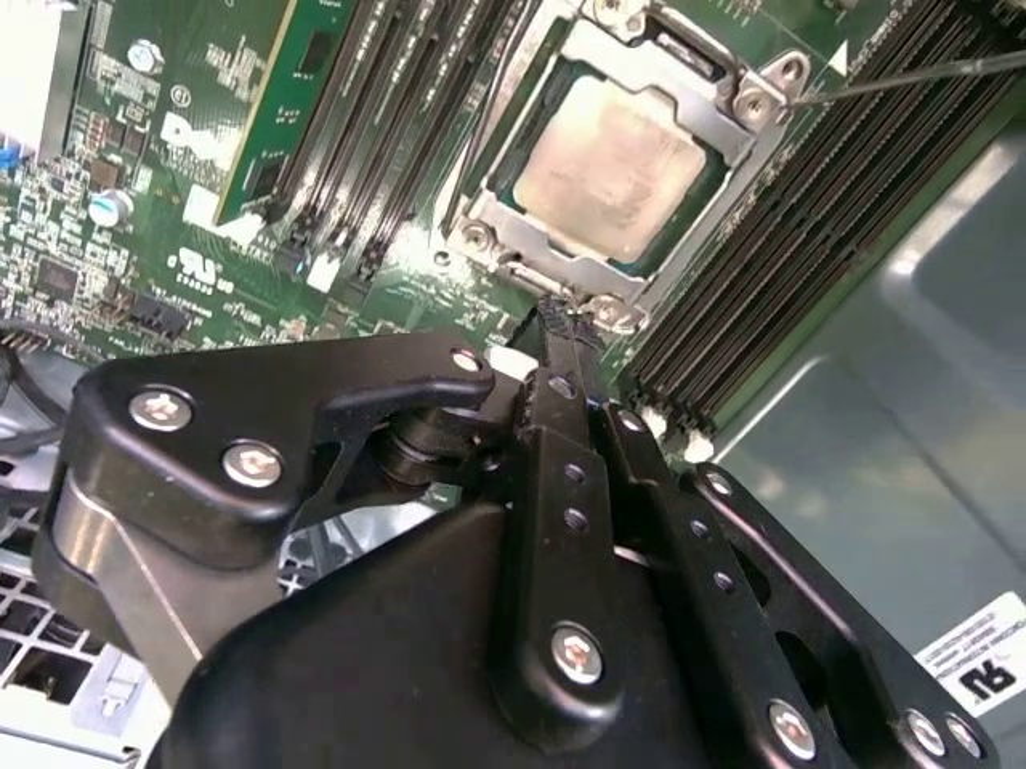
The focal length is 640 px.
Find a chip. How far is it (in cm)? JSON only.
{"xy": [611, 169], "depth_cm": 17.4}
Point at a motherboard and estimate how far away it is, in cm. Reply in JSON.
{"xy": [233, 172], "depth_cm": 14.7}
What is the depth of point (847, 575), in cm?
16.4
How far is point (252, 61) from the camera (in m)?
0.165
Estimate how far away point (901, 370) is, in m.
0.176
